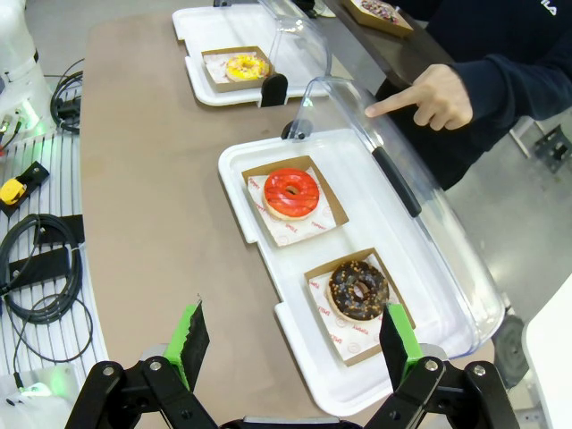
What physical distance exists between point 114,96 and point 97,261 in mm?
372

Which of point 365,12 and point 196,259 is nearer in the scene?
point 196,259

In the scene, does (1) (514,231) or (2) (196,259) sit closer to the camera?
(2) (196,259)

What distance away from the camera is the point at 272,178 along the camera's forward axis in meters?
0.508

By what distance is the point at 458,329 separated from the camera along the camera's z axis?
473mm

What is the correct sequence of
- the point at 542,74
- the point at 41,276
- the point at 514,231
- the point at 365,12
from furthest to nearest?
the point at 514,231 → the point at 365,12 → the point at 41,276 → the point at 542,74

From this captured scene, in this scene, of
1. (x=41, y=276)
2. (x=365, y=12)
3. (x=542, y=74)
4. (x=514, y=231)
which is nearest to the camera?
(x=542, y=74)

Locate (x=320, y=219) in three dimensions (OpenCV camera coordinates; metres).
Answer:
(0.055, -0.004, 0.526)

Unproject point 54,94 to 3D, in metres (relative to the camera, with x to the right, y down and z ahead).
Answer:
(-0.640, -0.352, 0.677)

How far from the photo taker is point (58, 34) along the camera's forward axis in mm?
1957

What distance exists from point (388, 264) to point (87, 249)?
0.481m

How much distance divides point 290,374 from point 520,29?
28.99 inches

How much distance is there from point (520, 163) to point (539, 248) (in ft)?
2.940

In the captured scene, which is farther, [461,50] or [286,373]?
[461,50]

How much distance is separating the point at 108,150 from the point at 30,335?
0.388 metres

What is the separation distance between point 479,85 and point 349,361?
16.37 inches

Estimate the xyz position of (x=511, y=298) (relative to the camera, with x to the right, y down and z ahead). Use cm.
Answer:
(137.9, 46.8, 160.8)

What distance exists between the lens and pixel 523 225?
193.8cm

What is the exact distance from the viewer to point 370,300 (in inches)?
17.36

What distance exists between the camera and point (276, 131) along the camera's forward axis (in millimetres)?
613

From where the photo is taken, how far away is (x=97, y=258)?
0.423 m

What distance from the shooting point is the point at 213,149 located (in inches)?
22.09

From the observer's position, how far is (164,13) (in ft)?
2.557
